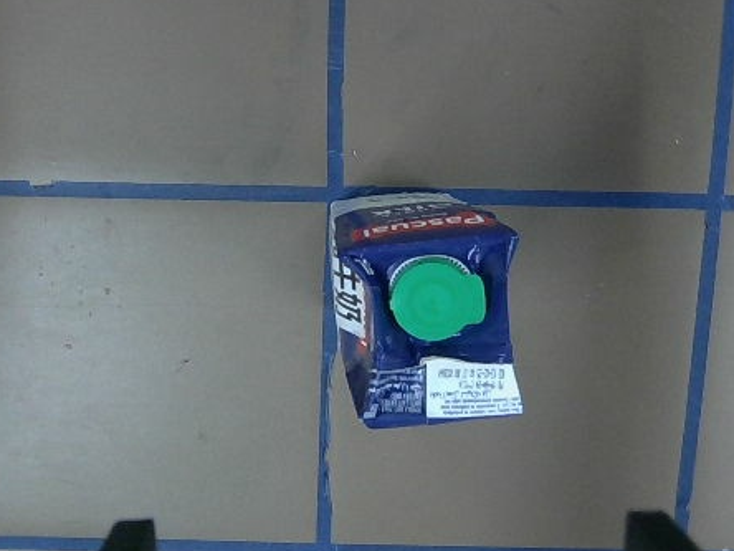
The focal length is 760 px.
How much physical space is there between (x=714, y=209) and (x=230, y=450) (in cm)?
35.0

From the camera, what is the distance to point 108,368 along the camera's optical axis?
19.53 inches

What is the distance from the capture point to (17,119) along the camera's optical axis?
0.464m

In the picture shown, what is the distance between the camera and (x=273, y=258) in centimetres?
48.7

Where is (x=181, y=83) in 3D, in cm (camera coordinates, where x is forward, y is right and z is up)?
(46.4, -11.5, 11.8)

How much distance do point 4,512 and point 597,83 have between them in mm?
479

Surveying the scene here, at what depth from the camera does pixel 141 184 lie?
47.5cm

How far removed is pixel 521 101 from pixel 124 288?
27.7 cm

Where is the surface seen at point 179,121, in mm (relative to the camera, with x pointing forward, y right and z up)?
(468, -117, 96)

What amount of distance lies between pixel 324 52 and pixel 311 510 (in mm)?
301

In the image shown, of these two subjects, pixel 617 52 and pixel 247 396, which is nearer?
pixel 617 52

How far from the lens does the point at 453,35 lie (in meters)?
0.465

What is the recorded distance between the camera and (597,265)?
19.55 inches

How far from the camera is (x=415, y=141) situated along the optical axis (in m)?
0.477

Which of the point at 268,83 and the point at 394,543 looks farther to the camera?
the point at 394,543

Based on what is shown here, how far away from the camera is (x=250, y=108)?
468 mm

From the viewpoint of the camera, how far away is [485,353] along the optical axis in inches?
11.70

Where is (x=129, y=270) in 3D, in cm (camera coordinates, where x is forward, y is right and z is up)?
(48.4, -15.2, 0.3)

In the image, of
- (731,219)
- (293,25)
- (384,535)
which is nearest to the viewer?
(293,25)

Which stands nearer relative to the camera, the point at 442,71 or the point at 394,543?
the point at 442,71

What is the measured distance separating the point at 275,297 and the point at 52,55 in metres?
0.203

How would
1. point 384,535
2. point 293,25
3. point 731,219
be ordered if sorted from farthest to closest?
1. point 384,535
2. point 731,219
3. point 293,25

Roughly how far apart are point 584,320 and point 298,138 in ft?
0.717
